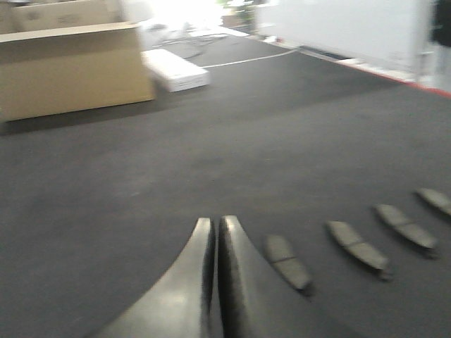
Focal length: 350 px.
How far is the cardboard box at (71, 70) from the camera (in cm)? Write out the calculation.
Actual span ≈ 24.5 cm
Endpoints: (65, 28), (77, 109)
Apparent span = √((77 − 65)² + (109 − 28)²) = 82 px
Depth = focal length × actual span ÷ apparent span = 350 × 24.5 ÷ 82 = 104.6 cm
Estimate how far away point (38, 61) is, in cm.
101.2
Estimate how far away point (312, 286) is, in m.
0.434
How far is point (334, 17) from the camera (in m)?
1.432
